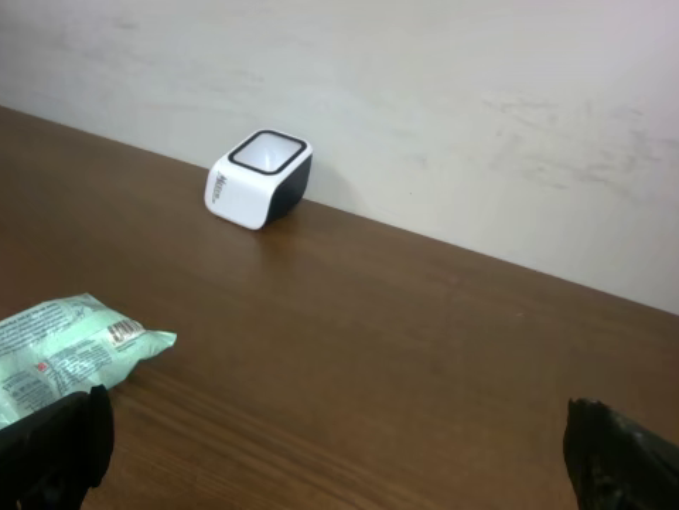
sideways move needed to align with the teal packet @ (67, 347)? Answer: left: 159 millimetres
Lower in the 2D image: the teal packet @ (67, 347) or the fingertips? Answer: the fingertips
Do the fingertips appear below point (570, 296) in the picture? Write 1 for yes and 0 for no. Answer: 1
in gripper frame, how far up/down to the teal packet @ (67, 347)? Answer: down: 95 millimetres
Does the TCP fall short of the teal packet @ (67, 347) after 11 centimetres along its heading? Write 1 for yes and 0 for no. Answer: 1
